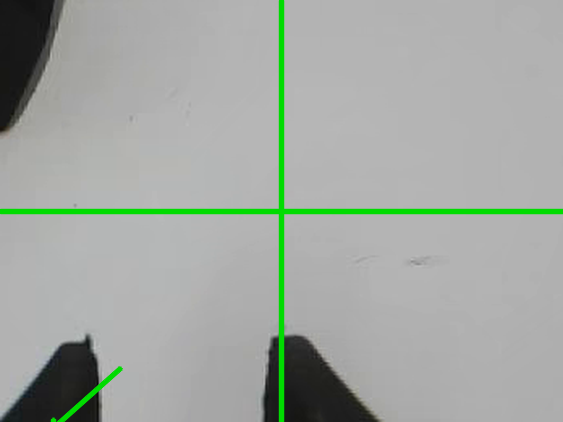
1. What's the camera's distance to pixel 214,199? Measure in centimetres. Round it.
40 cm
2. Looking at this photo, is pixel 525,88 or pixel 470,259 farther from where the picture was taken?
pixel 525,88
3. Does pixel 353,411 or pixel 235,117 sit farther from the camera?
pixel 235,117
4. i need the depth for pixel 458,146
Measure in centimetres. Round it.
45 cm
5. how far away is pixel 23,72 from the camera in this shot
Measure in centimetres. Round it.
41 cm
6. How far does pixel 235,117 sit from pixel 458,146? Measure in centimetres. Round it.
12 cm
